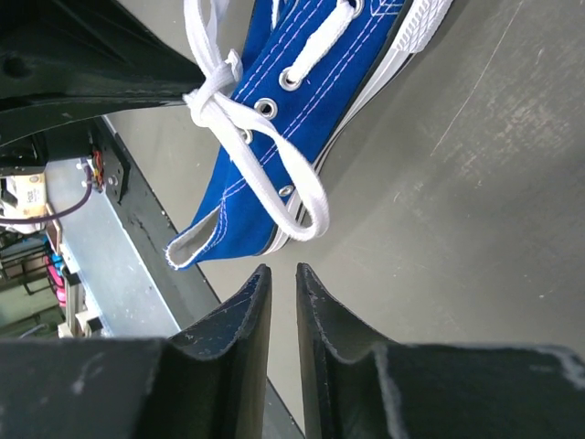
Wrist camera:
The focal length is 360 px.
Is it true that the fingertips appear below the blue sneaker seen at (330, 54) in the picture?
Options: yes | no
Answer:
yes
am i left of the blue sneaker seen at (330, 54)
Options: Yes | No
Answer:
Yes
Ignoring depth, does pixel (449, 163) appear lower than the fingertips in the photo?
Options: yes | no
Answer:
no
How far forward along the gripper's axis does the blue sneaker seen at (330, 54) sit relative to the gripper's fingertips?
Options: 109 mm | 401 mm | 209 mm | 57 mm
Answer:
57 mm
